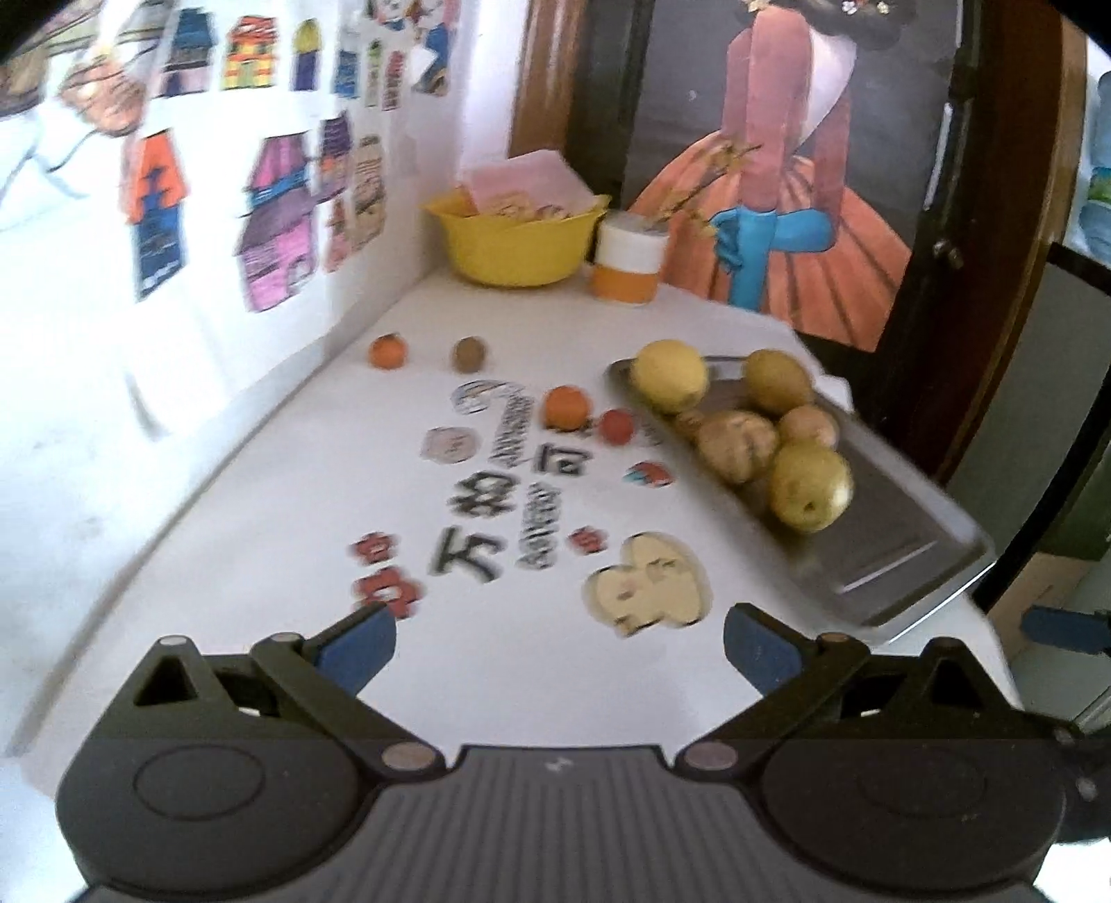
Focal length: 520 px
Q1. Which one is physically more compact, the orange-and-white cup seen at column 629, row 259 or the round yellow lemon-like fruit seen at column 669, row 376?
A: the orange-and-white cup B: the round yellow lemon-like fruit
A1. B

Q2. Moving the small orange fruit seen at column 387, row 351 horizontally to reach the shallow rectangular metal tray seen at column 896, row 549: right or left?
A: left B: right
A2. B

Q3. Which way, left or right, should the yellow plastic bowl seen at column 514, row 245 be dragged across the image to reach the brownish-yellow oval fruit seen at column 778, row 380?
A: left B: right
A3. B

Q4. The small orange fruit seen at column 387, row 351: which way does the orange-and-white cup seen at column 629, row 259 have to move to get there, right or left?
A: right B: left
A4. B

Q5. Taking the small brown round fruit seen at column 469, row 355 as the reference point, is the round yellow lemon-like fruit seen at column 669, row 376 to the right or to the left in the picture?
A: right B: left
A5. A

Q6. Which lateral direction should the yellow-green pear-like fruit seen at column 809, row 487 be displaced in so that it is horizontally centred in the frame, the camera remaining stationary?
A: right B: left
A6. B

